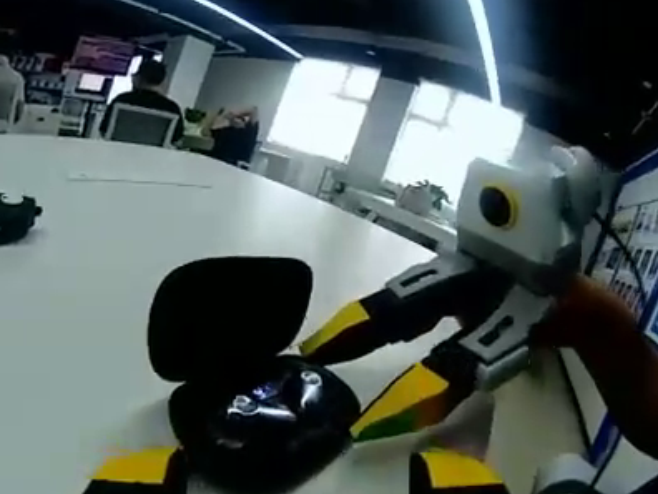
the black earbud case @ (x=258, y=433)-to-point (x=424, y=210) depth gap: 8 ft
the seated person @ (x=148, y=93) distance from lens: 6 ft
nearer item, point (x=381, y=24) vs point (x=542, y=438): Point (x=542, y=438)
